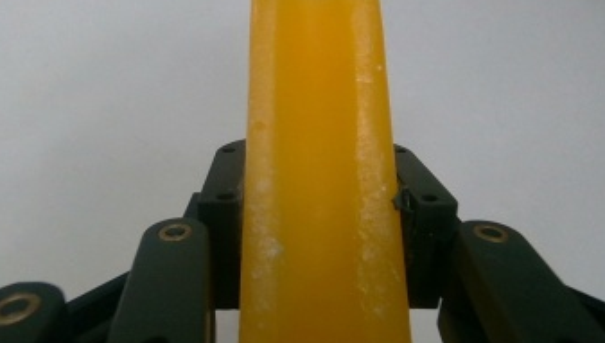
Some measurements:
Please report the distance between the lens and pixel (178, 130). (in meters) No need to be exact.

0.19 m

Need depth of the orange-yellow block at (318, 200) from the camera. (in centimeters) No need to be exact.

8 cm

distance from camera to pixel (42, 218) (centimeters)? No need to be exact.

17 cm

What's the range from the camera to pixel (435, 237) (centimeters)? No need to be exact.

8 cm

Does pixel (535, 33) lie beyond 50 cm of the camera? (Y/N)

N

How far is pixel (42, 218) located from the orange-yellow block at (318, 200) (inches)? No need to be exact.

6 in

